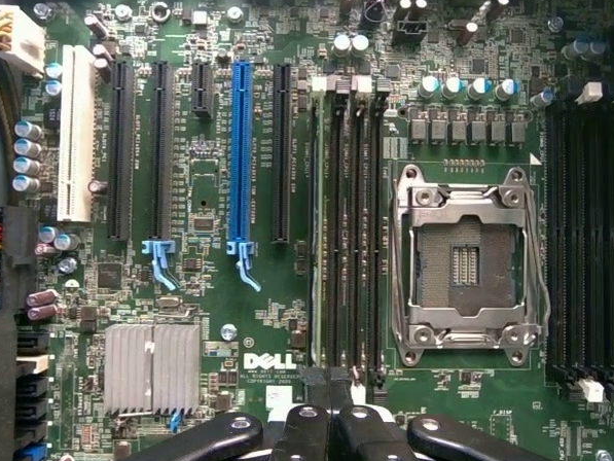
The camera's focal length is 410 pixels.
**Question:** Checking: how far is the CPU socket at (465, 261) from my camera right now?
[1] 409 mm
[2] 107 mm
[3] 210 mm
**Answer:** 3

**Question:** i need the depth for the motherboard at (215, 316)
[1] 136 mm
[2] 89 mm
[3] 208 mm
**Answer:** 3

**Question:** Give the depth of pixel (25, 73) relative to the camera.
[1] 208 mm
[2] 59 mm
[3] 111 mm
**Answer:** 1

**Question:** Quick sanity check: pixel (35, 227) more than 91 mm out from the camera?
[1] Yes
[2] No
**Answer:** 1

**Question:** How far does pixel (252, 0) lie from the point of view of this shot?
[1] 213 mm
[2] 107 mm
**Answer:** 1

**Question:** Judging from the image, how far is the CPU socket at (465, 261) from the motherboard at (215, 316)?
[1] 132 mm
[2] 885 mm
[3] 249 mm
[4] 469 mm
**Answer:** 1

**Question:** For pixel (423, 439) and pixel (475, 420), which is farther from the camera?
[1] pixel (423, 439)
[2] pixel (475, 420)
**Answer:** 2

